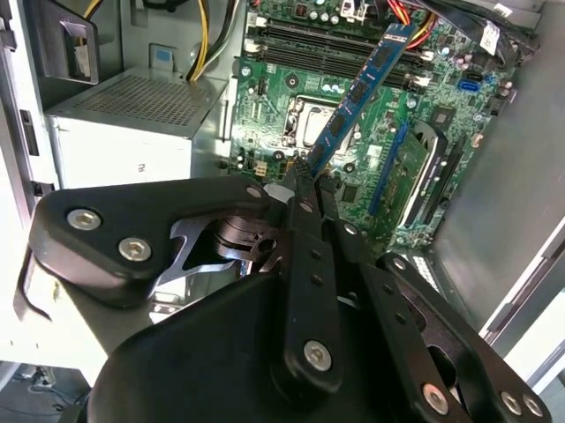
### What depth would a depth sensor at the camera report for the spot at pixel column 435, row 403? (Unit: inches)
about 2.5 in

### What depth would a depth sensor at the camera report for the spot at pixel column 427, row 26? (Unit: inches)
about 9.3 in

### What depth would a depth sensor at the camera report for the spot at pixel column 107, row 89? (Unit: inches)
about 9.9 in

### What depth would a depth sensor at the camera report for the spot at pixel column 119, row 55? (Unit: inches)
about 12.4 in

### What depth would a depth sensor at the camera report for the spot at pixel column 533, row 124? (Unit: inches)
about 11.1 in

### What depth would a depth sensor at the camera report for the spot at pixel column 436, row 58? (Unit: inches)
about 12.0 in

